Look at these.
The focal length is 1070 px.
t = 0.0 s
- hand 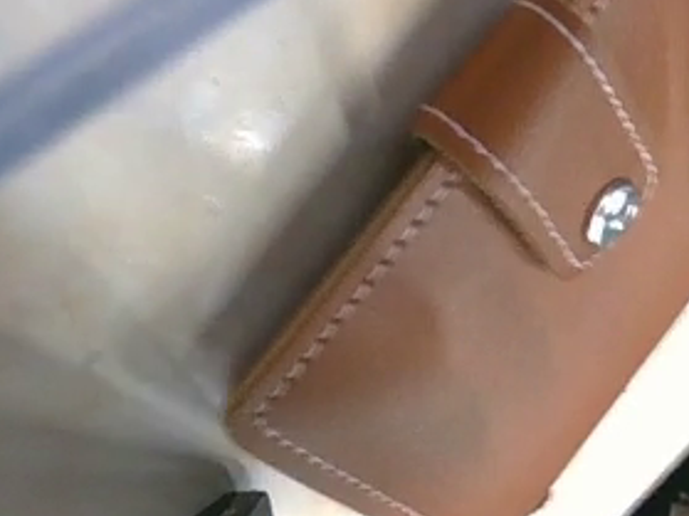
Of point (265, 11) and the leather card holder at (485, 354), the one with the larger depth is the leather card holder at (485, 354).
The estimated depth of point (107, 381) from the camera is 12.3 cm.
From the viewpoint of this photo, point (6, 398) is 11.5 cm away.
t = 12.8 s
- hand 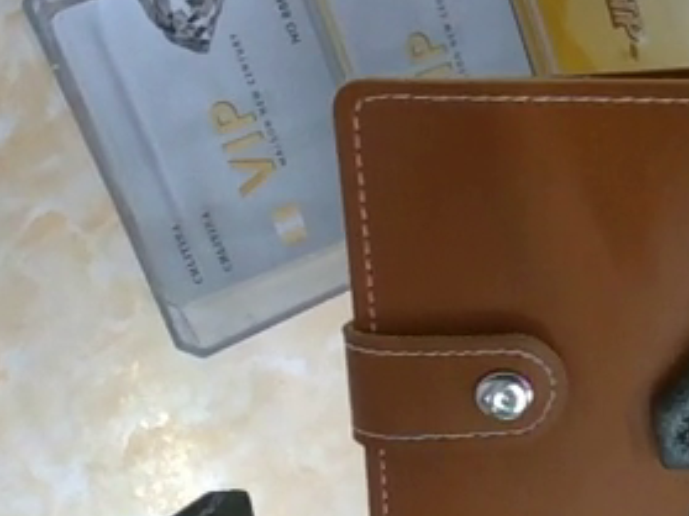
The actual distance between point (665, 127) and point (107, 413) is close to 21.9 cm.
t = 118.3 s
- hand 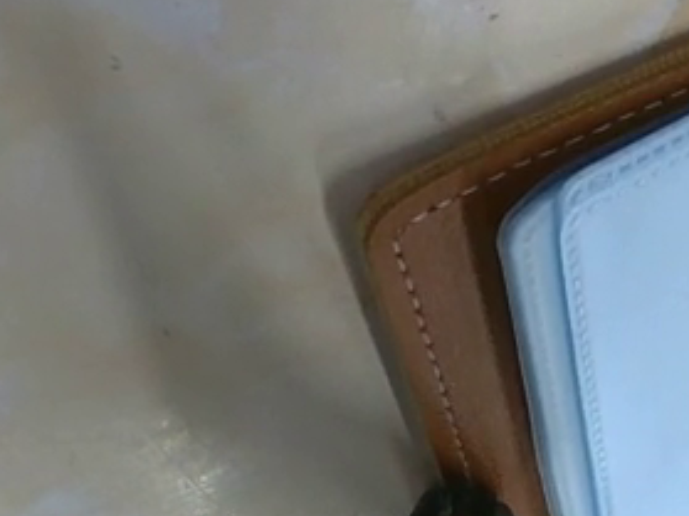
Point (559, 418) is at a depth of 12.7 cm.
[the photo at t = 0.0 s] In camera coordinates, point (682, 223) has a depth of 16.2 cm.
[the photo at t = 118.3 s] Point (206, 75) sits 9.6 cm from the camera.
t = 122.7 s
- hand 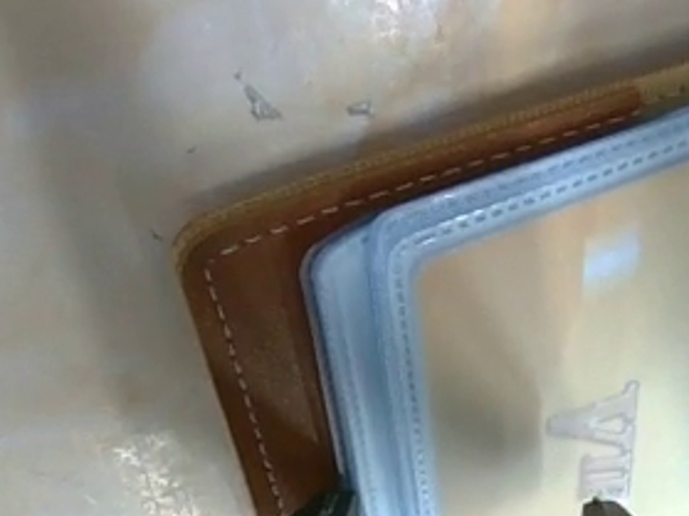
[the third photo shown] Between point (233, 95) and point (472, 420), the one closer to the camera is point (233, 95).
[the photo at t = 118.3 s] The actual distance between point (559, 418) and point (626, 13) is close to 4.8 cm.
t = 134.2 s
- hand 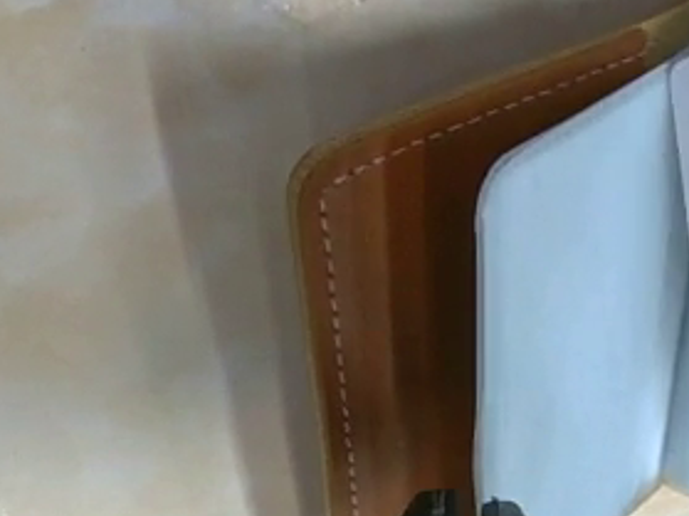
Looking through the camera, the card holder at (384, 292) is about 15.9 cm away.
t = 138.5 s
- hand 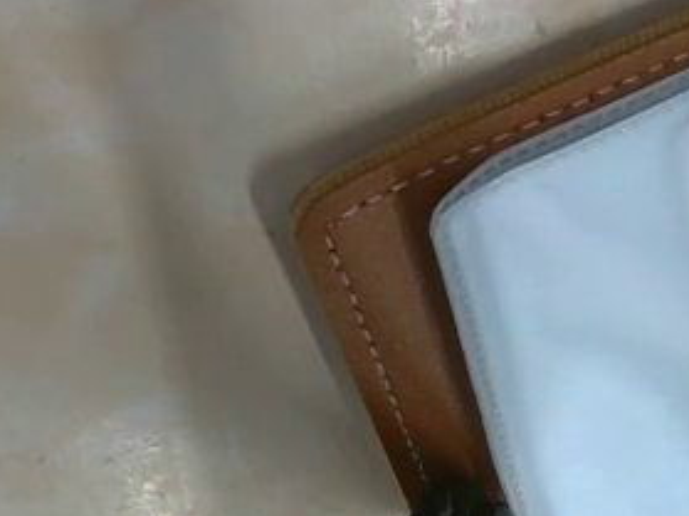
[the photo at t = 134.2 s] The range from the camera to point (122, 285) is 14.6 cm.
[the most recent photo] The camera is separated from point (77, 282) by 11.2 cm.
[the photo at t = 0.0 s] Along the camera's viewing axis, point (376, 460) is 14.1 cm out.
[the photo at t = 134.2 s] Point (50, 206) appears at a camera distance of 13.7 cm.
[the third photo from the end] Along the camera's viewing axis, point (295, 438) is 14.1 cm out.
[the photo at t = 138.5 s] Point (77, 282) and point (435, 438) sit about 4.9 cm from each other.
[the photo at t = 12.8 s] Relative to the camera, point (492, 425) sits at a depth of 18.0 cm.
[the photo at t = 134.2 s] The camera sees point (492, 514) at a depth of 13.0 cm.
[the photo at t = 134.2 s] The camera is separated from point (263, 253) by 15.3 cm.
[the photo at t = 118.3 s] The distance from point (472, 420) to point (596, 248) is 2.9 cm.
